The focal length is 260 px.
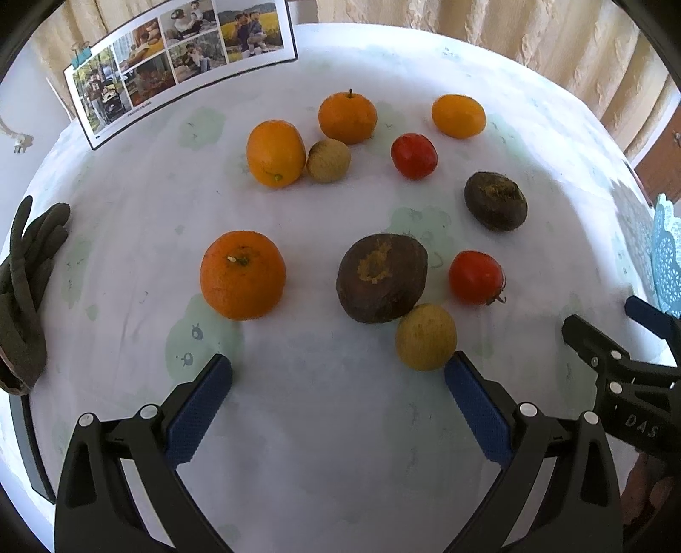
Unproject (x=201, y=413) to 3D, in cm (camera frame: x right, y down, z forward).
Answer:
(-5.0, 4.9, 7.8)

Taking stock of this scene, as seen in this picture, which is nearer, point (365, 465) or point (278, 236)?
point (365, 465)

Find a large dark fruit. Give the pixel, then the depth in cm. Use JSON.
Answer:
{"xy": [381, 278], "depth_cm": 10.1}

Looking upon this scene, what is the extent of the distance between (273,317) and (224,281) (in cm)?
3.3

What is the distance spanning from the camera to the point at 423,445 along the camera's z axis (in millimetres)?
97

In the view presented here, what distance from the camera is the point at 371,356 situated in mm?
113

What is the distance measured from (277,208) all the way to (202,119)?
5.86 inches

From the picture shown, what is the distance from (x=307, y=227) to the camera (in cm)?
13.7

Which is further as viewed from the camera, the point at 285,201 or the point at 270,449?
the point at 285,201

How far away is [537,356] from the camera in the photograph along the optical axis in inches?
4.28

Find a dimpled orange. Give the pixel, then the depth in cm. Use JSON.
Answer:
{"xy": [242, 275], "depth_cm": 9.5}

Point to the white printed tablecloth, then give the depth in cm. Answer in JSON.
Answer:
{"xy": [323, 425], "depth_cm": 10.2}

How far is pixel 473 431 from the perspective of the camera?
0.249 ft

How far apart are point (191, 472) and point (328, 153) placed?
18.6cm

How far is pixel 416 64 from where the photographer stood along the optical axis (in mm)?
224

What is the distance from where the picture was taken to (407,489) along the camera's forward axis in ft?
0.292

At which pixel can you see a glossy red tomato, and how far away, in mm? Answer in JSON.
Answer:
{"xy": [475, 277], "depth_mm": 105}

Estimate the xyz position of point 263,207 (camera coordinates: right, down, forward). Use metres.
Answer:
(-0.043, -0.042, 0.143)

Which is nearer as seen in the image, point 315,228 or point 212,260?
point 212,260

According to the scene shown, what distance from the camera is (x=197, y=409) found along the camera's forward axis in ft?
0.248

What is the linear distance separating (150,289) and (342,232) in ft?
0.384
